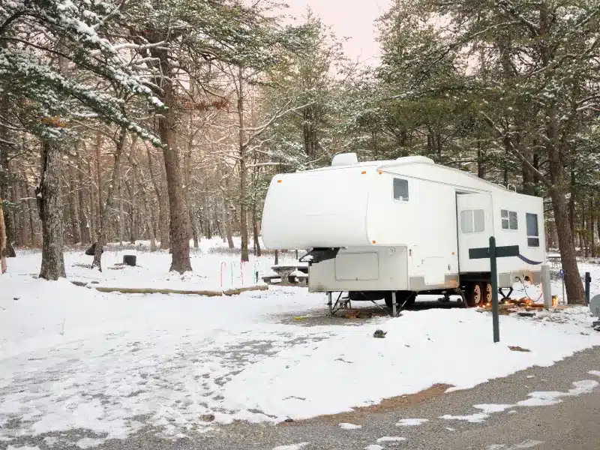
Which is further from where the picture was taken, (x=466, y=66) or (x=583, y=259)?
(x=583, y=259)

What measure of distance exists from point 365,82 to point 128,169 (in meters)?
26.9

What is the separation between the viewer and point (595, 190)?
23.7 m

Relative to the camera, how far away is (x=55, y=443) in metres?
4.63

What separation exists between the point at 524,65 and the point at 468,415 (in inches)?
549

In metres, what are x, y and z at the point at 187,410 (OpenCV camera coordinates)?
(-1.09, 1.81, 5.52)

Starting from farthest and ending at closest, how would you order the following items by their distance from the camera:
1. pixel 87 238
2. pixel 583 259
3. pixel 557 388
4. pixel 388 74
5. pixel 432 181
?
pixel 87 238, pixel 583 259, pixel 388 74, pixel 432 181, pixel 557 388

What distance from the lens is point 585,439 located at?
447 cm

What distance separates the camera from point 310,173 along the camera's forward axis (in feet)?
37.5

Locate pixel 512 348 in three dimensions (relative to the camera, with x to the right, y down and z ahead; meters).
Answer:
(3.04, 1.77, 8.11)

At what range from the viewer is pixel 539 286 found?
1977 centimetres

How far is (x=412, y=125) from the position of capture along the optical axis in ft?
64.5

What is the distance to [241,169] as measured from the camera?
28.4 m

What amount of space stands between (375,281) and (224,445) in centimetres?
724

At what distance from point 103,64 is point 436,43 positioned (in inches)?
338

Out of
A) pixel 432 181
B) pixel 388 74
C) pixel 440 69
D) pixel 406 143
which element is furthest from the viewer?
pixel 406 143

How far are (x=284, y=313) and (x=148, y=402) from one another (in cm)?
754

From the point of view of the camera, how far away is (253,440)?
473 cm

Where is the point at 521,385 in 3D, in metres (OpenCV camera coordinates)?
(2.50, 1.80, 6.38)

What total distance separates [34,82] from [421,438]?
7.67 meters

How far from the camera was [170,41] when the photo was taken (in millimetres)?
14312

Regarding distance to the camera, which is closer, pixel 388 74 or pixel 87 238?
pixel 388 74

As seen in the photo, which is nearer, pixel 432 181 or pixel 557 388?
pixel 557 388
